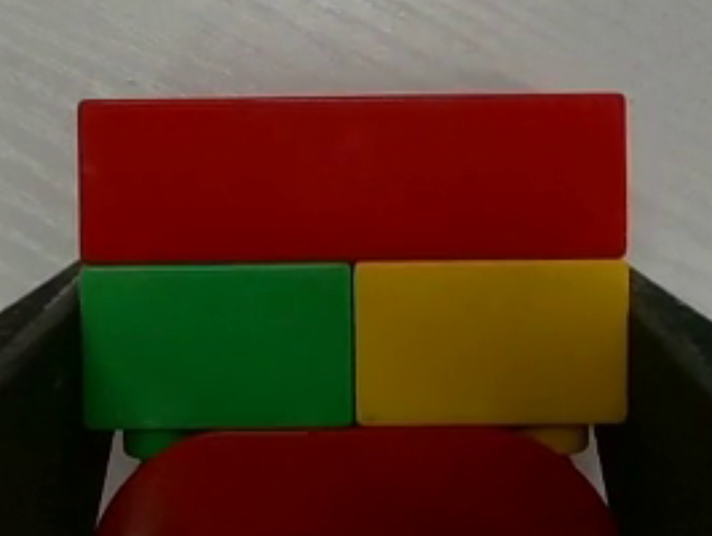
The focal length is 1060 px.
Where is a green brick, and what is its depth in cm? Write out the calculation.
Pixel: (186, 344)
Endpoints: (84, 345), (351, 345)
Size in the image = 351 - 84 = 267 px
True size ≈ 3.1 cm
Depth = focal length × true size / size in the image = 1060 × 3.1 / 267 = 12.3 cm
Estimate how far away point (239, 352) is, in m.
0.121
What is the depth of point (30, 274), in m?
0.152
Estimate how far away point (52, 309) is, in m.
0.122
